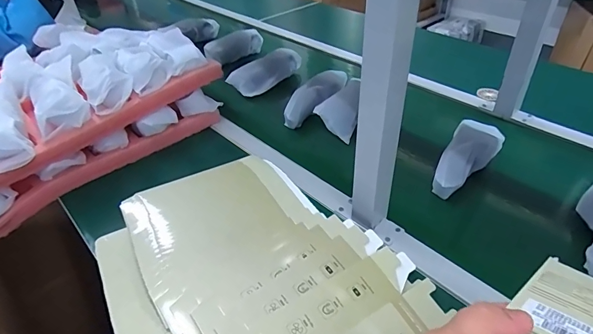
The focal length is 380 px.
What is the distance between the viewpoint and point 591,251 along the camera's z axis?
0.474m

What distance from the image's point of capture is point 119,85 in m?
0.627

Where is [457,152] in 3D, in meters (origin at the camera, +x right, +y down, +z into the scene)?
(0.256, -0.024, 0.604)

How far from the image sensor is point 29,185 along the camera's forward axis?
58.5 cm

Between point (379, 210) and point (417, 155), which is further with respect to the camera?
point (417, 155)

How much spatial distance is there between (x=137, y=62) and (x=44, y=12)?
572 millimetres

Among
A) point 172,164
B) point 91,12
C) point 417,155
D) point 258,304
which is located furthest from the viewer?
point 91,12

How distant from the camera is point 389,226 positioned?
546 millimetres

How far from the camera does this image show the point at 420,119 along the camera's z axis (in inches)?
29.10

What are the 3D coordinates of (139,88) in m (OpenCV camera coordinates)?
(-0.268, -0.134, 0.652)

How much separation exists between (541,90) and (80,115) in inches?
42.18

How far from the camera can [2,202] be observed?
570 millimetres

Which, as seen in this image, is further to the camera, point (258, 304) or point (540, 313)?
point (258, 304)

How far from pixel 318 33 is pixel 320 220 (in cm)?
202.1

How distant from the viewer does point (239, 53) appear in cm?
102.9

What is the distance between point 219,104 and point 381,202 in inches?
15.95

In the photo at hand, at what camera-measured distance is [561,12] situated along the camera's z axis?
88.29 inches

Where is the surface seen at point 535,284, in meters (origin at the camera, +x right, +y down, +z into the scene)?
(0.176, 0.086, 0.281)

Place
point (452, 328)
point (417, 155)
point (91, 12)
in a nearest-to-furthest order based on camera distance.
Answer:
point (452, 328)
point (417, 155)
point (91, 12)

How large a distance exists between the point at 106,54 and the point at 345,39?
6.134 ft

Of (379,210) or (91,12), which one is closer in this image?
(379,210)

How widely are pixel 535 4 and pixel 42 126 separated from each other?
0.818 meters

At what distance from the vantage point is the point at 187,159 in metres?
0.748
